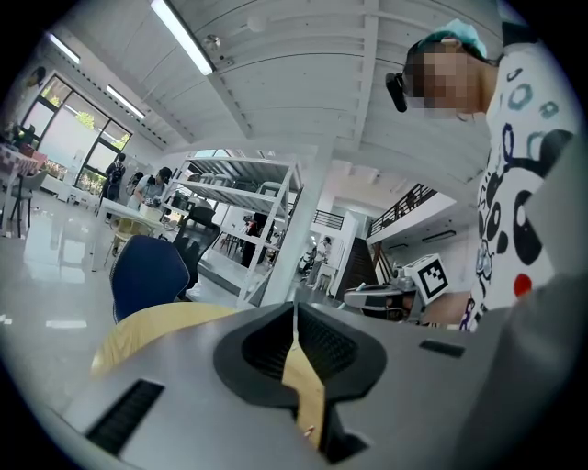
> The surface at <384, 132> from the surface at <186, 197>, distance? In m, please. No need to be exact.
3.1 m
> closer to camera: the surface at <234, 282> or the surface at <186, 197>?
The surface at <234, 282>
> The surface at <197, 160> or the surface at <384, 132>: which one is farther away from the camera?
The surface at <197, 160>
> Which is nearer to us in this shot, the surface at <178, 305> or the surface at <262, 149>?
The surface at <178, 305>
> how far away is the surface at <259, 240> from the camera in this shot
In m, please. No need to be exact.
1.2 m
